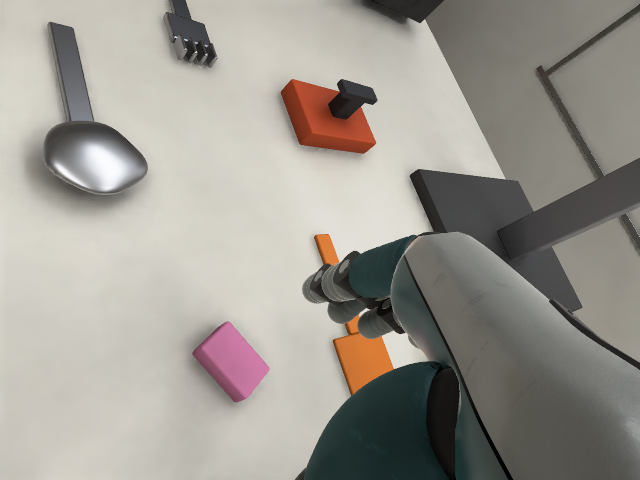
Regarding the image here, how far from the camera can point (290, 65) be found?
0.47 metres

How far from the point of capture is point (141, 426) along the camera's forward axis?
237 mm

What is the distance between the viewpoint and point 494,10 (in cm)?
224.1

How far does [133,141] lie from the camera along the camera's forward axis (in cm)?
31.1

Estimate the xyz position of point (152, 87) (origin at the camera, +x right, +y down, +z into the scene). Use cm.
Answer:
(-12.2, -11.1, 34.2)

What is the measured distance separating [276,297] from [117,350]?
11.4 centimetres

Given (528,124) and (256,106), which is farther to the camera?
(528,124)

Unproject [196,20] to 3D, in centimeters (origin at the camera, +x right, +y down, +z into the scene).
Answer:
(-10.8, -19.1, 40.8)

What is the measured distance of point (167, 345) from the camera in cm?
26.4

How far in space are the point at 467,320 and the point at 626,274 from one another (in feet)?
7.10

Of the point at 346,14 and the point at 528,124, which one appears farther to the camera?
the point at 528,124

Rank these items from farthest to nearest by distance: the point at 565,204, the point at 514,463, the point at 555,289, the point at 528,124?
the point at 528,124 > the point at 555,289 > the point at 565,204 > the point at 514,463

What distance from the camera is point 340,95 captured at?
0.43 metres

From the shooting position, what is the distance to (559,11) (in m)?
2.04

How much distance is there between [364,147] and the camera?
46.9 cm

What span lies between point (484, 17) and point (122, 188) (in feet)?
8.02

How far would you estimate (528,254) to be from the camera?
55.5 centimetres

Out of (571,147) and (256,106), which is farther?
(571,147)

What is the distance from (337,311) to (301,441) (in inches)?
4.57

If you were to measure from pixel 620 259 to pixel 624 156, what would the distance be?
0.41 m

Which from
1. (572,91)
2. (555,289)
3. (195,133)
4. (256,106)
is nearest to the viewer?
(195,133)

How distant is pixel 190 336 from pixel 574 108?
2177mm

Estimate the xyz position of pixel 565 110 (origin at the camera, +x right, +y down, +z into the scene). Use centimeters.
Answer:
(106.0, -55.9, 202.3)
